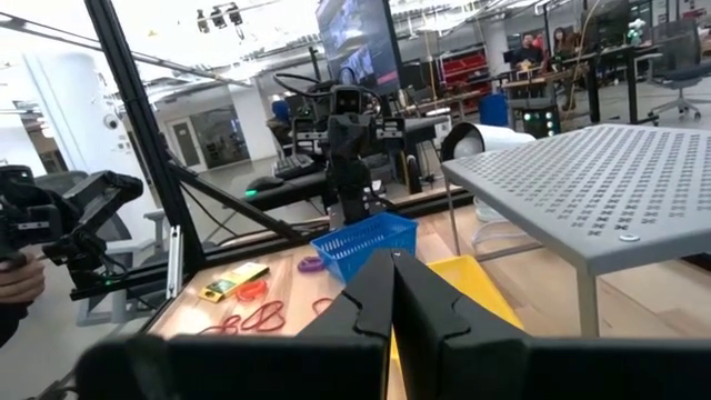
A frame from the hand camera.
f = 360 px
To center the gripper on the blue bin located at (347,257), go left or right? It's left for the blue bin located at (347,257).
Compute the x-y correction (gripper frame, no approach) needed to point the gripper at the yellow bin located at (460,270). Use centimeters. You'd move 11.0cm right and 16.4cm down.
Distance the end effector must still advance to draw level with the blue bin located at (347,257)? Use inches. 14.5in ahead.
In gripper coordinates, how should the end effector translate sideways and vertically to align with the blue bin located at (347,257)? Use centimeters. It's 2.3cm left and 20.4cm down in the gripper's frame.
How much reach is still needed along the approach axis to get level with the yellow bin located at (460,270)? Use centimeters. 26.5cm ahead.
